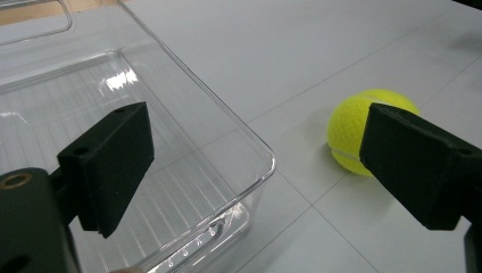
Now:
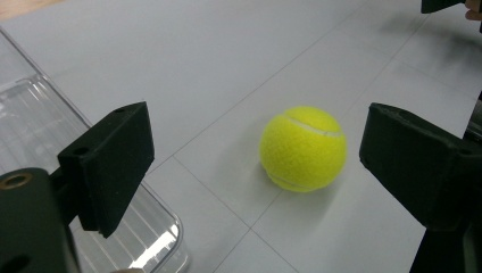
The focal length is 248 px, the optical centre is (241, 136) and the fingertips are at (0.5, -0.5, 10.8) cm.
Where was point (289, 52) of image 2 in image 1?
[352, 56]
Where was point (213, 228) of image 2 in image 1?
[274, 198]
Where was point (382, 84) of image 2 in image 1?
[451, 94]
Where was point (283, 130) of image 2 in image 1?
[360, 105]
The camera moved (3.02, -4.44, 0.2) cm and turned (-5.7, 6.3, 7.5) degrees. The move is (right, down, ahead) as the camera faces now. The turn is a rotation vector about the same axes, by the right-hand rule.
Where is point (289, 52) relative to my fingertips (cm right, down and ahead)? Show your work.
Match in image 1: (352, 56)
Lens distortion: small
Without the rotation = (352, 56) rotated by (5.7, -6.3, -7.5) degrees = (312, 19)
Disparity in y = 19 - 52 = -33 px
Pixels from centre = 19 - 136 = -117 px
Depth = (focal length * move down - pixels from centre * move ahead) / disparity = (248 * (-4.44) - (-117) * 0.2) / (-33) = (-1101.12 - (-23.4)) / (-33) = -1077.72 / (-33) = 32.7 cm
Right of the camera = (x - centre x) * depth / focal length = (289 - 241) * 32.7 / 248 = 6.3 cm
Down from the camera = (y - centre y) * depth / focal length = (52 - 136) * 32.7 / 248 = -11.1 cm
Offset = (right, down, depth) - fingertips = (6.3, -11.1, 32.7) - (0.5, -0.5, 10.8) = (5.8, -10.6, 21.9) cm
Between the fingers? no
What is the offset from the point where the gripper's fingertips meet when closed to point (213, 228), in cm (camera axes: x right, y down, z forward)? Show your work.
Match in image 1: (274, 198)
Lens distortion: small
Without the rotation = (274, 198) rotated by (5.7, -6.3, -7.5) degrees = (252, 169)
Disparity in y = 169 - 228 = -59 px
Pixels from centre = 169 - 136 = 33 px
Depth = (focal length * move down - pixels from centre * move ahead) / disparity = (248 * (-4.44) - 33 * 0.2) / (-59) = (-1101.12 - 6.6) / (-59) = -1107.72 / (-59) = 18.8 cm
Right of the camera = (x - centre x) * depth / focal length = (213 - 241) * 18.8 / 248 = -2.1 cm
Down from the camera = (y - centre y) * depth / focal length = (228 - 136) * 18.8 / 248 = 7.0 cm
Offset = (right, down, depth) - fingertips = (-2.1, 7.0, 18.8) - (0.5, -0.5, 10.8) = (-2.6, 7.5, 8.0) cm
Between the fingers? no
